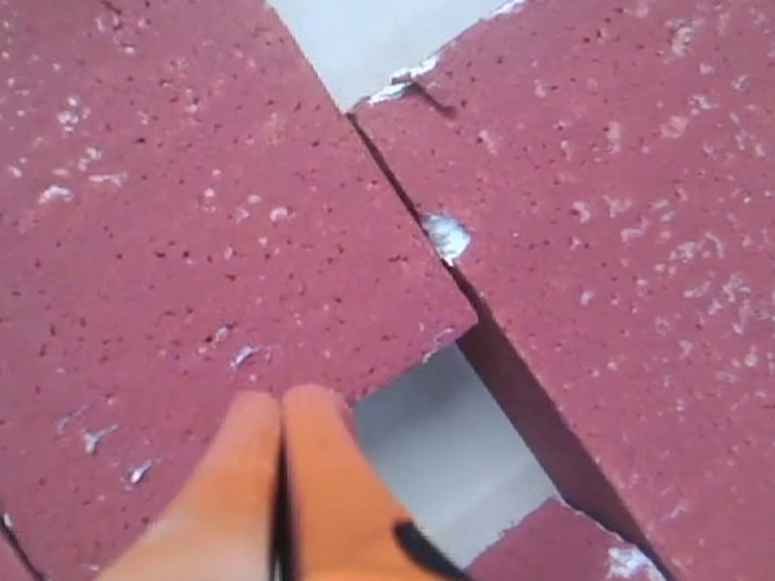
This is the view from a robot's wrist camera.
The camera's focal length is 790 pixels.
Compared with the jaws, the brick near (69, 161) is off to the left.
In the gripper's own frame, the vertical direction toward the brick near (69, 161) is up.
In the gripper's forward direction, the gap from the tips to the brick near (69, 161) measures 8.0cm.
